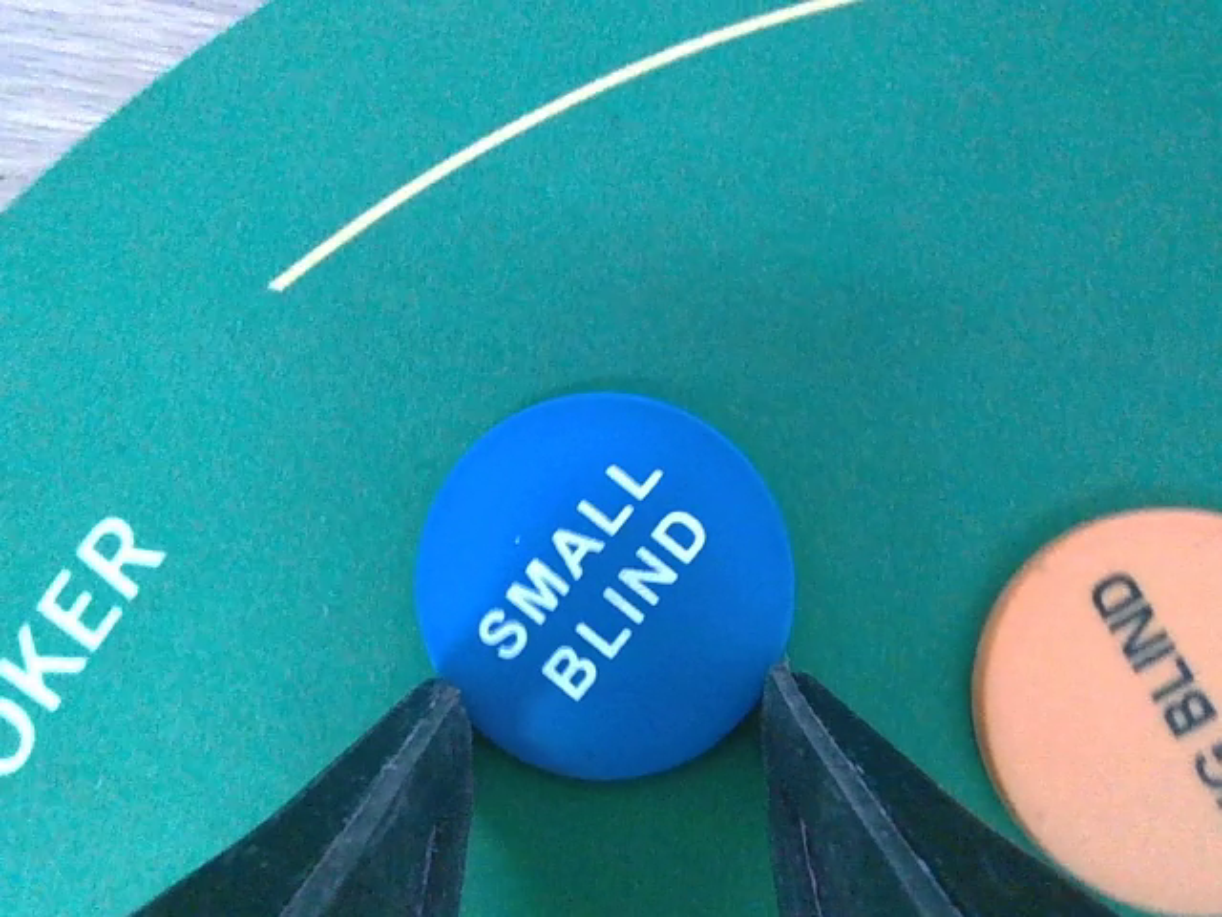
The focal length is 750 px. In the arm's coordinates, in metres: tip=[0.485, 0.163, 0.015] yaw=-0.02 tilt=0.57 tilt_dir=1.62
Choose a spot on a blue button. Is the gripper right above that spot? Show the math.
Blue button: pixel (604, 558)
Spot straight below the gripper: (617, 718)
Error right in the image ≈ 0.000 m
Error up in the image ≈ 0.020 m
Image right, in the arm's axes = (cos(yaw), sin(yaw)) = (cos(-0.02), sin(-0.02)) = (1.000, -0.020)
Image up, in the arm's axes = (-sin(yaw), cos(yaw)) = (0.020, 1.000)
Move = error right · image right + error up · image up = 0.000 · (1.000, -0.020) + 0.020 · (0.020, 1.000) = (0.000, 0.020) m
Target = tip + move = (0.485, 0.163) + (0.000, 0.020) = (0.485, 0.183) m
Distance to move = √(0.000² + 0.020²) = 0.02000 m
Lined up (within 0.02 m)? 0.02000 ≥ 0.02, so no
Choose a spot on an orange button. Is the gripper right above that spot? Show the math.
Orange button: pixel (1096, 686)
Spot straight below the gripper: (617, 718)
Error right in the image ≈ 0.060 m
Error up in the image ≈ 0.003 m
Image right, in the arm's axes = (cos(yaw), sin(yaw)) = (cos(-0.02), sin(-0.02)) = (1.000, -0.020)
Image up, in the arm's axes = (-sin(yaw), cos(yaw)) = (0.020, 1.000)
Move = error right · image right + error up · image up = 0.060 · (1.000, -0.020) + 0.003 · (0.020, 1.000) = (0.060, 0.002) m
Target = tip + move = (0.485, 0.163) + (0.060, 0.002) = (0.545, 0.165) m
Distance to move = √(0.060² + 0.002²) = 0.060 m
Lined up (within 0.02 m)? 0.060 ≥ 0.02, so no
